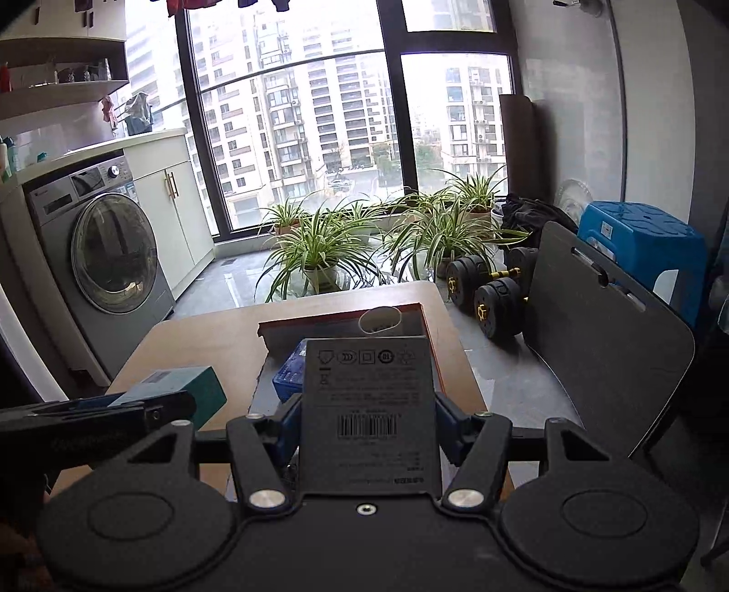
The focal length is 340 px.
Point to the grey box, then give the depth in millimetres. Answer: column 369, row 410, 124 mm
